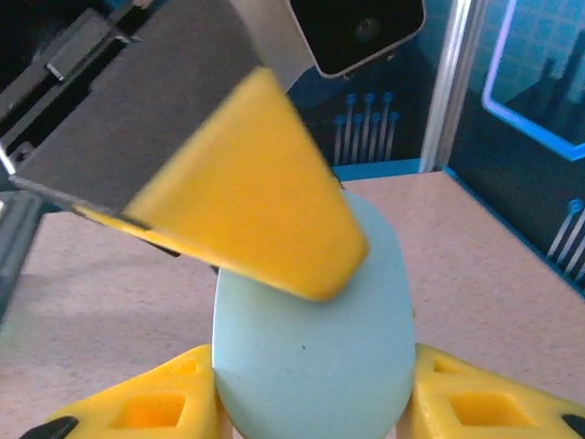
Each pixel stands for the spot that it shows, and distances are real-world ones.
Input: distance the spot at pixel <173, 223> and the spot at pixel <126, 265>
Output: 546 mm.
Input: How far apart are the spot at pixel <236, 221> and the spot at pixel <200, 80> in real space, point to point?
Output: 26 mm.
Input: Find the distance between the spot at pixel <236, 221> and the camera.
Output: 75 mm.
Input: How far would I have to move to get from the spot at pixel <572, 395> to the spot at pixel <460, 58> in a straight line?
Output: 571 mm.
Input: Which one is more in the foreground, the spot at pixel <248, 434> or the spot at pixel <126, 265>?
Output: The spot at pixel <248, 434>.
